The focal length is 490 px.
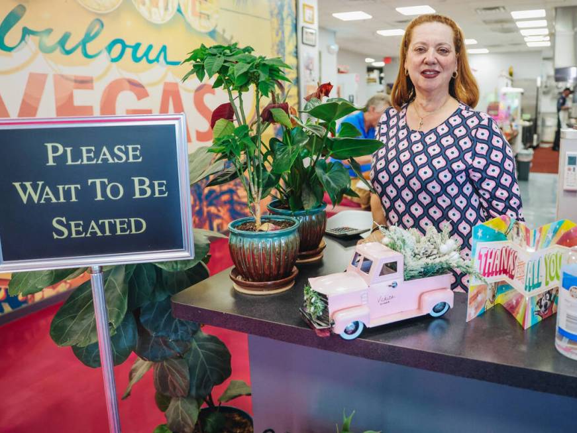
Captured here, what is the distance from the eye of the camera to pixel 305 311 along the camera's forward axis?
1.08 meters

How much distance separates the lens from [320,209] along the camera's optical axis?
58.6 inches

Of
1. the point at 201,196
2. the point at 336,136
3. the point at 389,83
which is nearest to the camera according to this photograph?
the point at 336,136

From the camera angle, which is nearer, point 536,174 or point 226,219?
point 226,219

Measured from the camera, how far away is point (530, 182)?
31.8 feet

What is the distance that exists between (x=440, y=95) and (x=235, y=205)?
4.11 meters

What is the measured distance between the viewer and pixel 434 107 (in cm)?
171

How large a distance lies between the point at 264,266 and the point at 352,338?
318 mm

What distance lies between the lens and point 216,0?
16.4ft

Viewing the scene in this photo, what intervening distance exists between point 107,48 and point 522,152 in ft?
27.7

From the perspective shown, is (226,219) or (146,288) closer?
(146,288)

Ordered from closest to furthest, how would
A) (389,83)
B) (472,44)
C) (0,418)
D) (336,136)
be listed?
(336,136) → (0,418) → (472,44) → (389,83)

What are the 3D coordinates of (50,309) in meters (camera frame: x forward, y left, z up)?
(3.88, 1.86, -0.72)

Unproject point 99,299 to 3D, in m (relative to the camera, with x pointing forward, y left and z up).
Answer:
(1.18, 0.45, -0.20)

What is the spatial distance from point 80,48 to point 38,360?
2287mm

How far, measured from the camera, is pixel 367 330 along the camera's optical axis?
1043mm

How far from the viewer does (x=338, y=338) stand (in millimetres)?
1025

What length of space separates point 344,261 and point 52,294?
126 inches

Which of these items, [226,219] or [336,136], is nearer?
[336,136]

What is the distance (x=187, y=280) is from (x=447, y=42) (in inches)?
44.8

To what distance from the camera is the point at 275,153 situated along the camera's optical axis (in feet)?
4.32

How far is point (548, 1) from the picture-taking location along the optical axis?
8.69m

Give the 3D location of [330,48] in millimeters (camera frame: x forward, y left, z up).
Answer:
(10977, -939, 3761)
